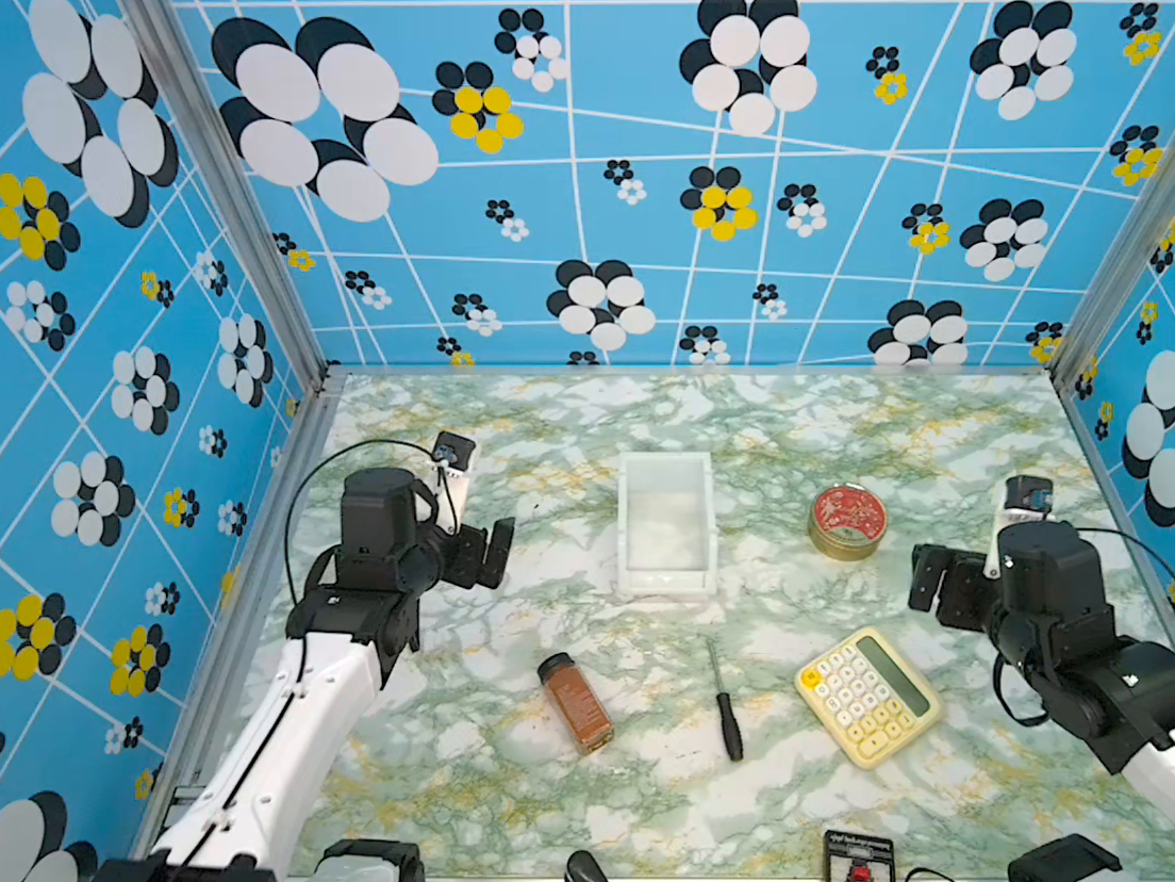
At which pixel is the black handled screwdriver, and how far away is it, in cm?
(732, 738), 85.6 cm
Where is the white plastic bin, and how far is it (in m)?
(665, 501), 1.069 m
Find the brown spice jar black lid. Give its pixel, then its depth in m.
(591, 731), 0.841 m
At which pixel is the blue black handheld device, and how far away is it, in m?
(583, 877), 0.733 m
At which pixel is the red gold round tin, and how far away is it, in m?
(846, 522), 1.004 m
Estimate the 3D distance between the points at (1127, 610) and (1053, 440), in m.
0.269
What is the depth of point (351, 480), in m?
0.652
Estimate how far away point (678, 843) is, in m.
0.805
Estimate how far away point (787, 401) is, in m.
1.191
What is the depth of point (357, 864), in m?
0.634
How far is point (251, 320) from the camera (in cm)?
109.5
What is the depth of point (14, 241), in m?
0.686
